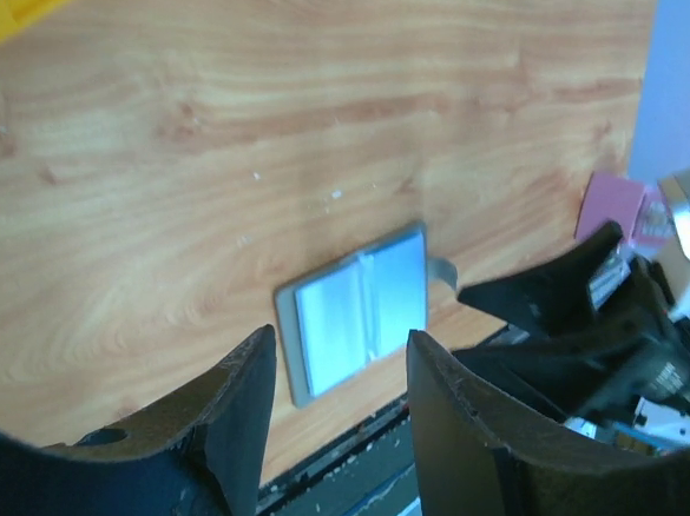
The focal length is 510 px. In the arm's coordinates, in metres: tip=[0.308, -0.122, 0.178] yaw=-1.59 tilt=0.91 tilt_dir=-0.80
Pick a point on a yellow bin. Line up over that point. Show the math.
Yellow bin: pixel (4, 19)
Spot straight below the gripper: (125, 237)
Gap right in the image ≈ -0.049 m
Gap up in the image ≈ 0.094 m
Image right, in the arm's axes = (cos(yaw), sin(yaw)) = (cos(-1.59), sin(-1.59)) = (-0.019, -1.000)
Image up, in the arm's axes = (-sin(yaw), cos(yaw)) = (1.000, -0.019)
Move = gap right × image right + gap up × image up = -0.049 × (-0.019, -1.000) + 0.094 × (1.000, -0.019) = (0.095, 0.047) m
Target = tip + move = (0.308, -0.122) + (0.095, 0.047) = (0.403, -0.075) m
Distance to move = √(0.095² + 0.047²) = 0.106 m
Already lined up (within 0.02 m)? 0.106 ≥ 0.02, so no
